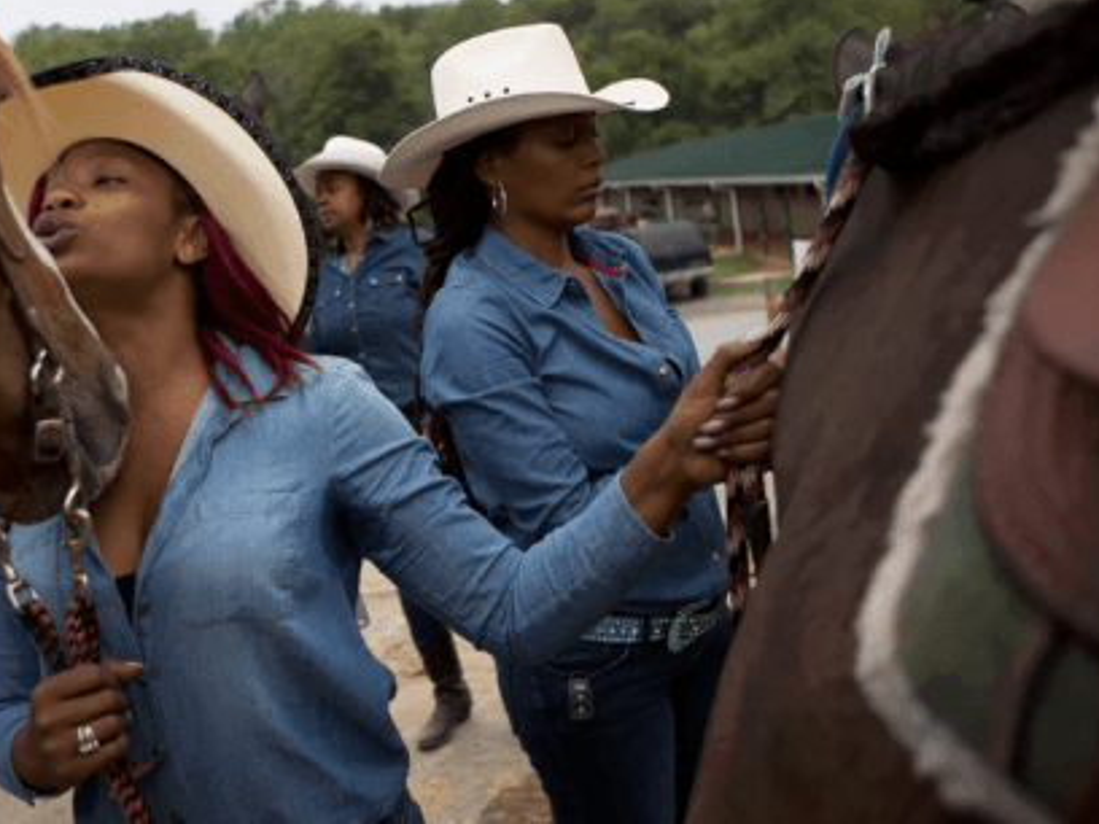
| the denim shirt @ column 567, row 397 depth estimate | 194.0 centimeters. |
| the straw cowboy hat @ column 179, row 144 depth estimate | 174.2 centimeters. |
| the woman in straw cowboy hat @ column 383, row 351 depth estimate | 381.0 centimeters. |
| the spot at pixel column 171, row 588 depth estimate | 156.4 centimeters. |
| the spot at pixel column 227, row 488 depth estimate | 160.2 centimeters. |
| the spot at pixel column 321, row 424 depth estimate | 164.5 centimeters. |
